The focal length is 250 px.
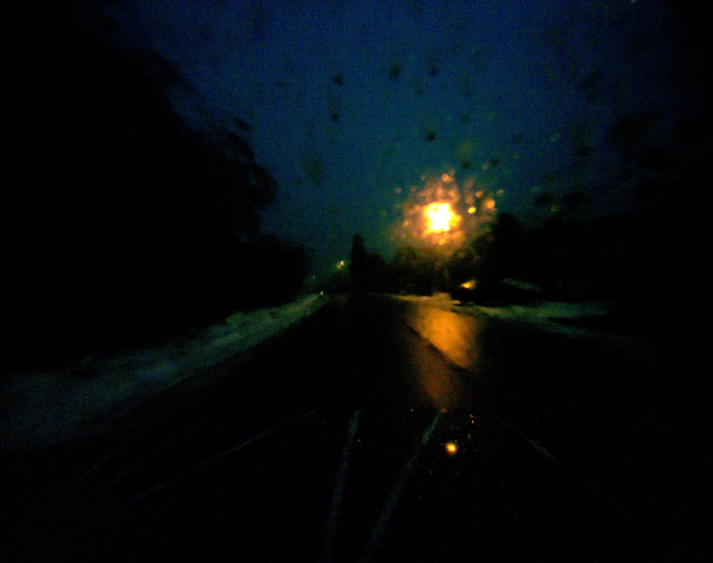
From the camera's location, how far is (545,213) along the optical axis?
1128 mm

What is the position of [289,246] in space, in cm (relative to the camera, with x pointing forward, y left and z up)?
(2099, 571, 318)

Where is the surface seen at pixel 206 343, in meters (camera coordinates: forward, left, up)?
(6.92, 4.18, -1.63)

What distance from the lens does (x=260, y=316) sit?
11994 millimetres

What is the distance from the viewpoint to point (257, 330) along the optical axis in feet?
28.5

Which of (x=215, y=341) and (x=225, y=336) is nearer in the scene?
(x=215, y=341)

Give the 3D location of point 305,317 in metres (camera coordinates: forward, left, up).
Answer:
(11.33, 2.38, -1.52)

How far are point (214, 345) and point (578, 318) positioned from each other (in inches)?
500

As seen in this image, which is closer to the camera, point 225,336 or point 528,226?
point 528,226

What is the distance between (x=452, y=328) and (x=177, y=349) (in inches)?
316

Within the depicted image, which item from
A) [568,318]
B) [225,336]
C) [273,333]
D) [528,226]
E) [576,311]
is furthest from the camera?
[576,311]

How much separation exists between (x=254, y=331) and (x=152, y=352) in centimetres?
280

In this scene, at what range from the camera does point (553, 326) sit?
26.5 ft

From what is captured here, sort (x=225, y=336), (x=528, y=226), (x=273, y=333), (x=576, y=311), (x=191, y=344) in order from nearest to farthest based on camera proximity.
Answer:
(x=528, y=226), (x=191, y=344), (x=225, y=336), (x=273, y=333), (x=576, y=311)

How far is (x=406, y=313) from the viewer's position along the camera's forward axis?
41.4ft

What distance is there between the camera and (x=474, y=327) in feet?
28.8

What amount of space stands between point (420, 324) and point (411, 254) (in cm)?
5104

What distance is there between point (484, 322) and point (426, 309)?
17.0ft

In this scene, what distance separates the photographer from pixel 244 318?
34.9 ft

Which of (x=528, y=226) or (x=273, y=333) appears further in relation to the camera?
(x=273, y=333)

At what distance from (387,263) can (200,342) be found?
189ft

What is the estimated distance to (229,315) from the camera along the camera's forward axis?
10.5m

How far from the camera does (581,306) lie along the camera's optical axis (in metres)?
13.3
